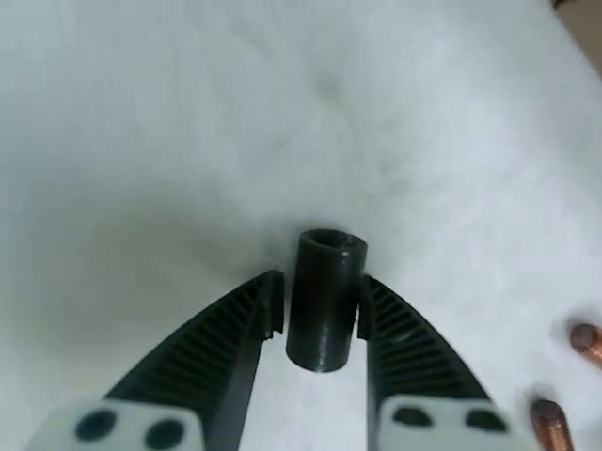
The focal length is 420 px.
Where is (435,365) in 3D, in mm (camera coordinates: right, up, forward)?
(27, -30, 92)

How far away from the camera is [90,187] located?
0.112m

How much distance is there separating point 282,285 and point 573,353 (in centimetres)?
8.9

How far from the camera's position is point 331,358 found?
4.72 inches

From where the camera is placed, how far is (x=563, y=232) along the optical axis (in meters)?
0.117

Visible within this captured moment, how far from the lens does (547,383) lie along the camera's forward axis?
12.9 cm

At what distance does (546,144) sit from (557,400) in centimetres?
7.9

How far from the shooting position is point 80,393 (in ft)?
0.420

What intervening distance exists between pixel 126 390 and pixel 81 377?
54mm

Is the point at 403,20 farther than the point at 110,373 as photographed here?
No

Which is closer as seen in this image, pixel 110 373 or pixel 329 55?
pixel 329 55

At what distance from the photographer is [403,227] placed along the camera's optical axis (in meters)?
0.116

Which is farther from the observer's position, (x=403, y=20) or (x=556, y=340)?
(x=556, y=340)

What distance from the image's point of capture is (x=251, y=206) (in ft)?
0.373

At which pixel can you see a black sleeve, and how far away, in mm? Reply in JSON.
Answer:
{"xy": [324, 299], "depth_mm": 113}

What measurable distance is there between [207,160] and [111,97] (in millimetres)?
28

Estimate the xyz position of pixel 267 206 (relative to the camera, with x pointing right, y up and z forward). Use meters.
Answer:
(-0.011, 0.005, 0.114)

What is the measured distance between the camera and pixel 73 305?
0.396ft
